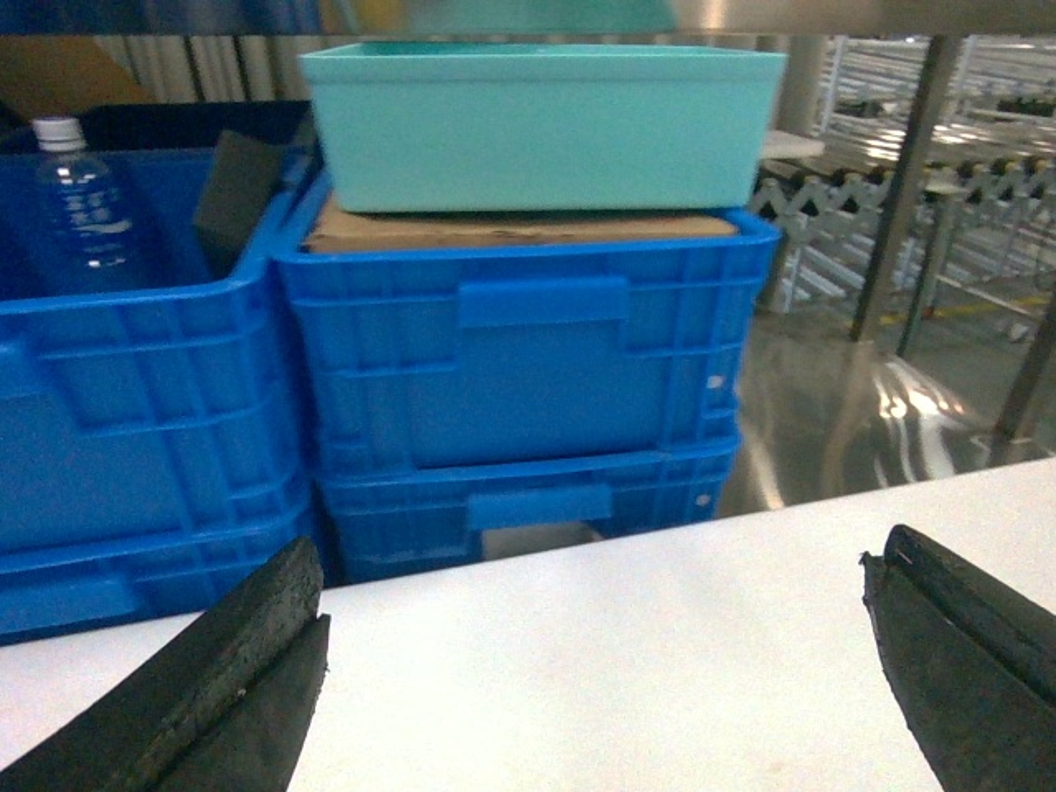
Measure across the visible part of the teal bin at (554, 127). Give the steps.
Actual size ≈ 30.3 cm
Endpoints: (319, 127), (766, 127)
Apparent size = 766 - 319 = 447 px
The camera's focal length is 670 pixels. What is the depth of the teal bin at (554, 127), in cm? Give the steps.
Depth = focal length × actual size / apparent size = 670 × 30.3 / 447 = 45.4 cm
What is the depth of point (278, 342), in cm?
40.1
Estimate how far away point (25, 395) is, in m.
0.331
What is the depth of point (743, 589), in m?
0.448
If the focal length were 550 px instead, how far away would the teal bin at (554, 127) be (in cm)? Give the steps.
Depth = focal length × actual size / apparent size = 550 × 30.3 / 447 = 37.3 cm
